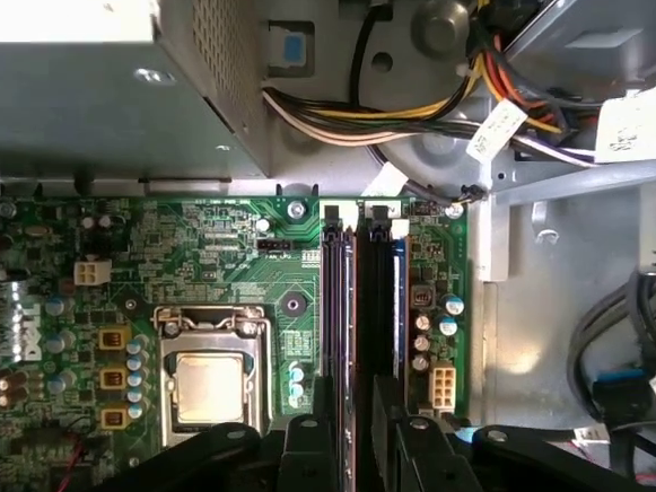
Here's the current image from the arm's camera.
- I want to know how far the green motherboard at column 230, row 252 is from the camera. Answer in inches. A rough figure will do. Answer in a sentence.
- The range from the camera to the green motherboard at column 230, row 252 is 8 in.
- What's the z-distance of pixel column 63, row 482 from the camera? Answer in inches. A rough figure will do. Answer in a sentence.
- The distance between the lens and pixel column 63, row 482 is 8 in.
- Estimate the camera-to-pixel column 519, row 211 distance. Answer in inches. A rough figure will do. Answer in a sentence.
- The range from the camera to pixel column 519, row 211 is 9 in.
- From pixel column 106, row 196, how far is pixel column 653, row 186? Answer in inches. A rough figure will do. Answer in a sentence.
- Going straight from pixel column 106, row 196 to pixel column 653, row 186 covers 9 in.
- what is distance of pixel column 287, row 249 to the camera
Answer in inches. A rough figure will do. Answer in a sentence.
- Pixel column 287, row 249 has a depth from the camera of 8 in.
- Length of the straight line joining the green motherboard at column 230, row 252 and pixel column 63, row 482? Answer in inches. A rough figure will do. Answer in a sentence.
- The vector from the green motherboard at column 230, row 252 to pixel column 63, row 482 has a length of 5 in.
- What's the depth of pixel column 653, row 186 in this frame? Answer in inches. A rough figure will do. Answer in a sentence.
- The depth of pixel column 653, row 186 is 7 in.
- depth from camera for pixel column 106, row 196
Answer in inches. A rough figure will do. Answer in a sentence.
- The distance between the lens and pixel column 106, row 196 is 8 in.
